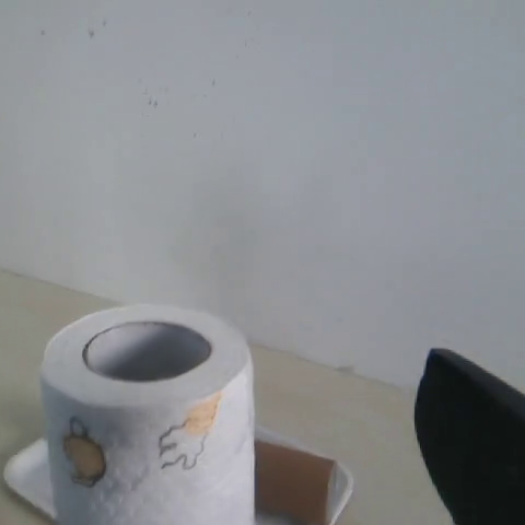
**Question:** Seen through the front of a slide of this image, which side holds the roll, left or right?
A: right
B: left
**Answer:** B: left

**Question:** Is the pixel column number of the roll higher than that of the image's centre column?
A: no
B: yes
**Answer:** A: no

